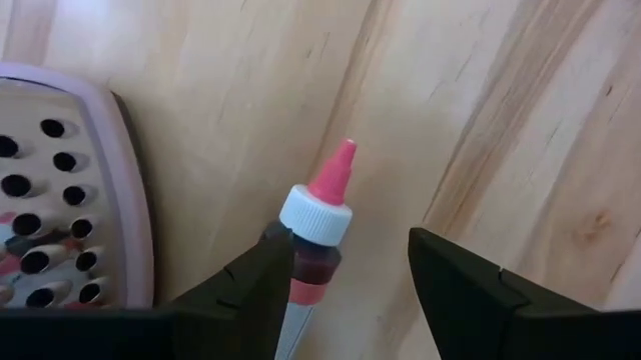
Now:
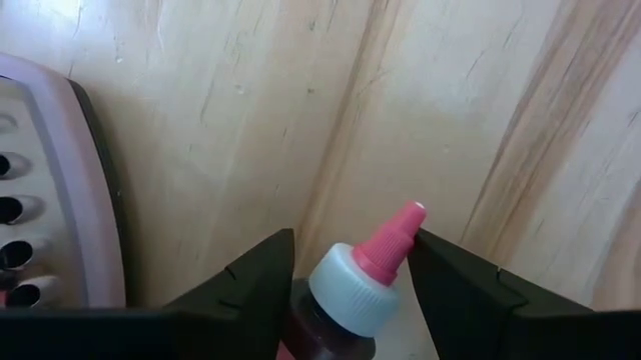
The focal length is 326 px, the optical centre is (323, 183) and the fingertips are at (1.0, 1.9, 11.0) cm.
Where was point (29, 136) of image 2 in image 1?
[85, 138]
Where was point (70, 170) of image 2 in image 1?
[114, 164]
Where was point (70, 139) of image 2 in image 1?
[114, 140]
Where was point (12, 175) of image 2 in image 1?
[76, 169]
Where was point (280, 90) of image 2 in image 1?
[282, 104]
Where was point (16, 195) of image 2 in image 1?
[79, 184]
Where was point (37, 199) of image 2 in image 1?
[92, 187]
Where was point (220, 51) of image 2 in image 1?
[233, 72]
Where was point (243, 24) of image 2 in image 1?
[253, 52]
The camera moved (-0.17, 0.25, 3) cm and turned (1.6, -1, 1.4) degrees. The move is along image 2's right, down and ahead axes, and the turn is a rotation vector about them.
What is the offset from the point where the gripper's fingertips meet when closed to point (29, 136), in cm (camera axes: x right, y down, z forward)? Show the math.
In image 1: (85, 138)
Lens distortion: small
Without the rotation = (85, 138) rotated by (-1.6, 1, -1.4) degrees = (93, 153)
Shift in x = 93 − 29 = 64 px
Pixels from centre = 93 − 323 = -230 px
Depth = (focal length × move right − pixels from centre × move ahead) ÷ shift = (326 × (-0.17) − (-230) × 3) ÷ 64 = (-55.42 − (-690)) ÷ 64 = 634.58 ÷ 64 = 9.9 cm
Right of the camera ≈ -9.1 cm
Down from the camera ≈ -1.4 cm
Offset = (right, down, depth) − fingertips = (-9.1, -1.4, 9.9) − (1.0, 1.9, 11.0) = (-10.1, -3.3, -1.1) cm
If I closed now, would that point be between the fingertips? no
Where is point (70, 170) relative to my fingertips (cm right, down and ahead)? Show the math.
In image 1: (114, 164)
Lens distortion: small
Without the rotation = (114, 164) rotated by (-1.6, 1, -1.4) degrees = (122, 178)
Shift in x = 122 − 70 = 52 px
Pixels from centre = 122 − 323 = -201 px
Depth = (focal length × move right − pixels from centre × move ahead) ÷ shift = (326 × (-0.17) − (-201) × 3) ÷ 52 = (-55.42 − (-603)) ÷ 52 = 547.58 ÷ 52 = 10.5 cm
Right of the camera ≈ -8.3 cm
Down from the camera ≈ -0.4 cm
Offset = (right, down, depth) − fingertips = (-8.3, -0.4, 10.5) − (1.0, 1.9, 11.0) = (-9.3, -2.3, -0.5) cm
If I closed now, would that point be between the fingertips? no
